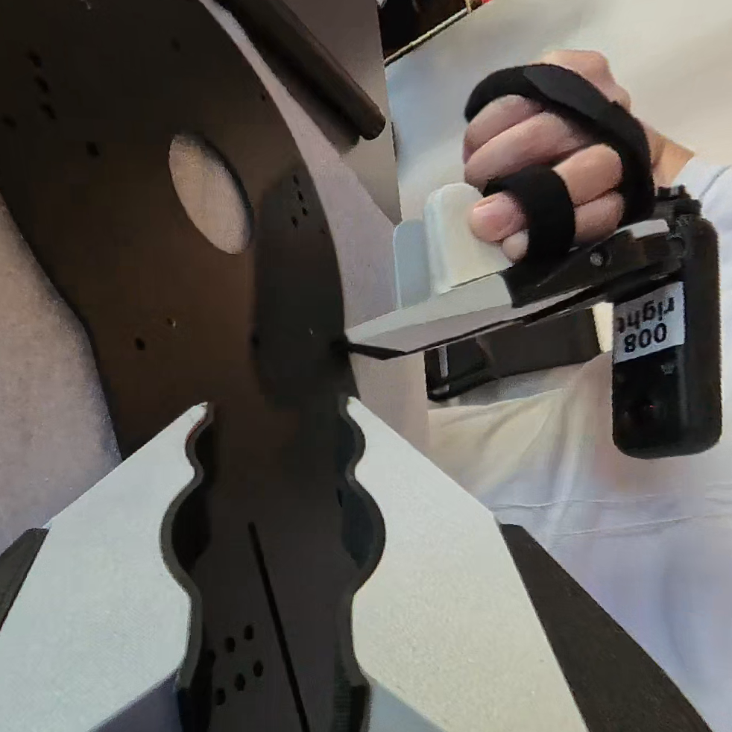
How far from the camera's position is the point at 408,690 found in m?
0.065

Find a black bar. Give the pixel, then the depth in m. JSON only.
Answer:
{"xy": [264, 9], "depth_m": 0.273}

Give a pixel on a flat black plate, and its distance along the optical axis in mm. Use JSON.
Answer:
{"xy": [101, 148], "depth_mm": 162}

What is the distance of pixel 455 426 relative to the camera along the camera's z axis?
1.364 ft

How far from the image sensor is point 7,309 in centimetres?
12.0

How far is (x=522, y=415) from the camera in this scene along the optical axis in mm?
404

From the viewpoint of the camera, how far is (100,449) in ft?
0.423

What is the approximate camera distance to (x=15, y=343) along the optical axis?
0.119m

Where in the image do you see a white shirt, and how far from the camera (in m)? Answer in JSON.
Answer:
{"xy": [728, 598], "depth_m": 0.315}

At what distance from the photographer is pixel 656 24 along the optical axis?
103.06 inches
